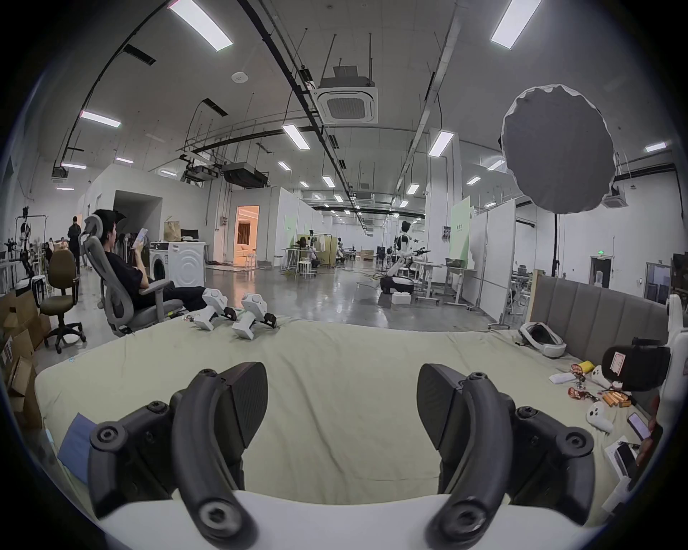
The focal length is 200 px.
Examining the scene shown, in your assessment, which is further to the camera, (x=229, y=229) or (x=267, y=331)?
(x=229, y=229)

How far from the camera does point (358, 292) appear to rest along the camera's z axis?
4.249 meters

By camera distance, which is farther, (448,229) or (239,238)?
(239,238)

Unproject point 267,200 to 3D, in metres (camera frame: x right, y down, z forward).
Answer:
(-2.719, -2.714, 6.637)

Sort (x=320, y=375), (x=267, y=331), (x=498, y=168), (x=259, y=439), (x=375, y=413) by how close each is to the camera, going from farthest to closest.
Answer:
(x=498, y=168) → (x=267, y=331) → (x=320, y=375) → (x=375, y=413) → (x=259, y=439)

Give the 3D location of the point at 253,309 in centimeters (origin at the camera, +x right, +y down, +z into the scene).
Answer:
(-37.8, 14.0, 79.5)

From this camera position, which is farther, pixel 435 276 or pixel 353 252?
pixel 353 252

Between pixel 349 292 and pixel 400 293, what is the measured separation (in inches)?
44.75

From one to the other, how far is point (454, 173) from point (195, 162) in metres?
8.403

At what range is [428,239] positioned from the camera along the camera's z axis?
18.220ft

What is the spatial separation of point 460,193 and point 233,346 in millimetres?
6676

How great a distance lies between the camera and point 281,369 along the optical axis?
0.561 meters

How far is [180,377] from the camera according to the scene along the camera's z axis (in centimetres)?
40.4

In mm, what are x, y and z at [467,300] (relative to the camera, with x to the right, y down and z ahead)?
(2494, 485, 3608)

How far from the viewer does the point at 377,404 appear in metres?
0.444

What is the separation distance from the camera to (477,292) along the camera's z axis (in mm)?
3169

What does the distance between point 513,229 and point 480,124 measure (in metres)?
4.155

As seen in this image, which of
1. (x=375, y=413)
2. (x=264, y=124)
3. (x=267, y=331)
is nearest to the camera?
(x=375, y=413)

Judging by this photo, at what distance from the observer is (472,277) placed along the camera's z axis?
11.508ft

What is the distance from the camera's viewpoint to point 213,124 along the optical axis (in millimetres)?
4228

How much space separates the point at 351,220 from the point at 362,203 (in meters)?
0.919

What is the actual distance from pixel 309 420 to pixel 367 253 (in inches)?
266.44

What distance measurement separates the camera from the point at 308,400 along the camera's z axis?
43.7 centimetres
